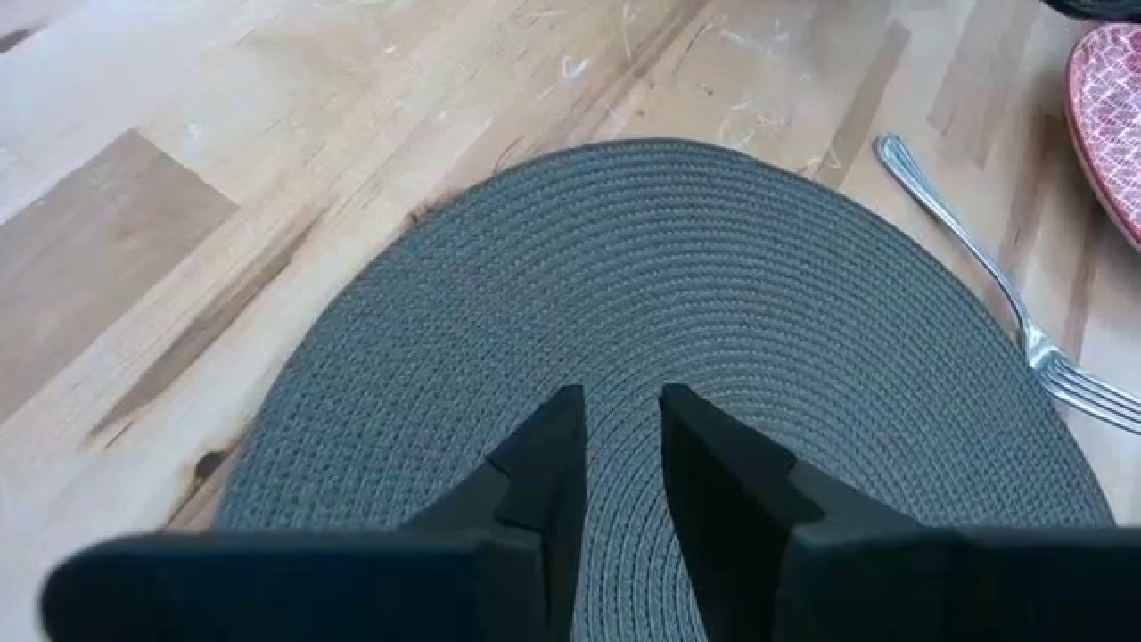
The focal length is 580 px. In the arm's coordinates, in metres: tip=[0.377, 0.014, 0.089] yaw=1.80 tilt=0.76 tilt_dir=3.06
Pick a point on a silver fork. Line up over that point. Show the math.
Silver fork: at (1072, 384)
Where the gripper would land: (525, 467)
Gap right in the image ≈ 0.266 m
Gap up in the image ≈ 0.047 m
Image right, in the arm's axes = (cos(yaw), sin(yaw)) = (cos(1.80), sin(1.80)) = (-0.227, 0.974)
Image up, in the arm's axes = (-sin(yaw), cos(yaw)) = (-0.974, -0.227)
Move = gap right · image right + gap up · image up = 0.266 · (-0.227, 0.974) + 0.047 · (-0.974, -0.227) = (-0.106, 0.248) m
Goal = tip + move = (0.377, 0.014) + (-0.106, 0.248) = (0.271, 0.262) m
Distance to move = √((-0.106)² + 0.248²) = 0.270 m
Already lined up (within 0.02 m)? 0.270 ≥ 0.02, so no
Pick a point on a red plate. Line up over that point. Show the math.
Red plate: at (1102, 70)
Where the gripper would land: (525, 467)
Gap right in the image ≈ 0.335 m
Gap up in the image ≈ 0.237 m
Image right, in the arm's axes = (cos(yaw), sin(yaw)) = (cos(1.80), sin(1.80)) = (-0.227, 0.974)
Image up, in the arm's axes = (-sin(yaw), cos(yaw)) = (-0.974, -0.227)
Move = gap right · image right + gap up · image up = 0.335 · (-0.227, 0.974) + 0.237 · (-0.974, -0.227) = (-0.307, 0.272) m
Goal = tip + move = (0.377, 0.014) + (-0.307, 0.272) = (0.070, 0.286) m
Distance to move = √((-0.307)² + 0.272²) = 0.410 m
Already lined up (within 0.02 m)? 0.410 ≥ 0.02, so no
